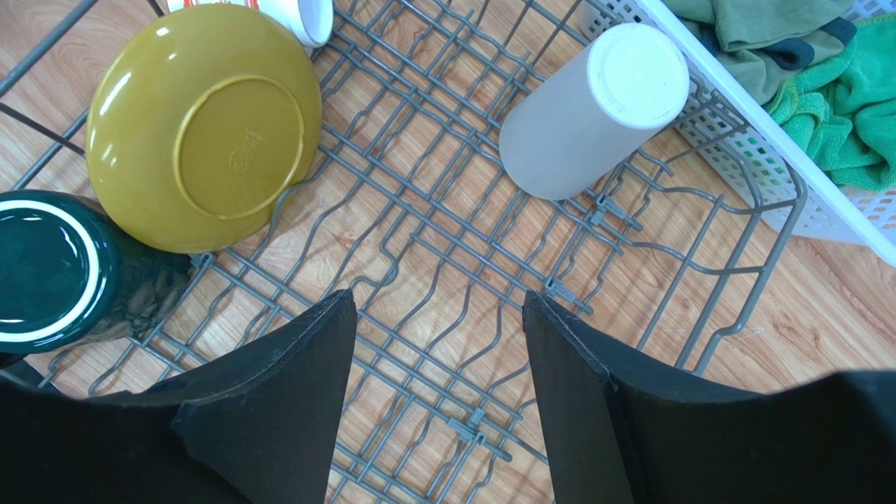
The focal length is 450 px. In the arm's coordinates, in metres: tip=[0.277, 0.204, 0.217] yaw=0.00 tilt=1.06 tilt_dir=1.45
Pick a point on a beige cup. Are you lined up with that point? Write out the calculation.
Beige cup: pixel (590, 110)
Going straight down, the gripper lands at: (386, 315)
Offset right in the picture ≈ 0.096 m
Offset up in the picture ≈ 0.108 m
Picture right, in the arm's axes = (cos(yaw), sin(yaw)) = (cos(0.00), sin(0.00)) = (1.000, 0.000)
Picture up, in the arm's axes = (-sin(yaw), cos(yaw)) = (0.000, 1.000)
Move = offset right × picture right + offset up × picture up = 0.096 × (1.000, 0.000) + 0.108 × (0.000, 1.000) = (0.096, 0.108) m
Target = tip + move = (0.277, 0.204) + (0.096, 0.108) = (0.373, 0.312) m
Length of the move = √(0.096² + 0.108²) = 0.144 m
Lined up (within 0.02 m)? 0.144 ≥ 0.02, so no
